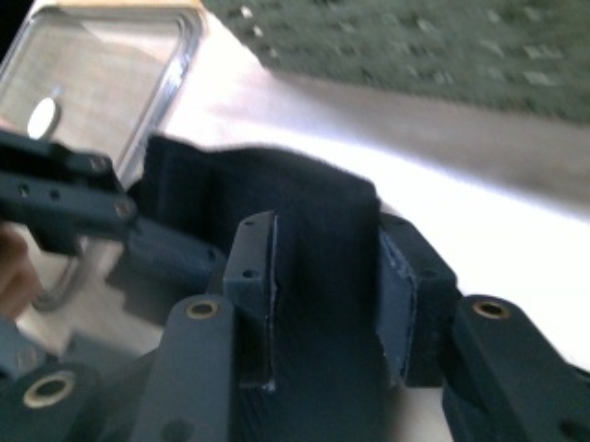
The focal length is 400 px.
[INFO] the sock near <303, 201> z-depth (cm): 11
[INFO] point <408, 345>-point <561, 343> closer to camera: point <408, 345>
[INFO] point <181, 185> depth estimate (cm): 14
[INFO] point <531, 37> z-depth (cm): 9
[INFO] farther from viewpoint point <6, 361> vs point <415, 127>: point <415, 127>
[INFO] point <343, 323> distance to camera (cm): 10
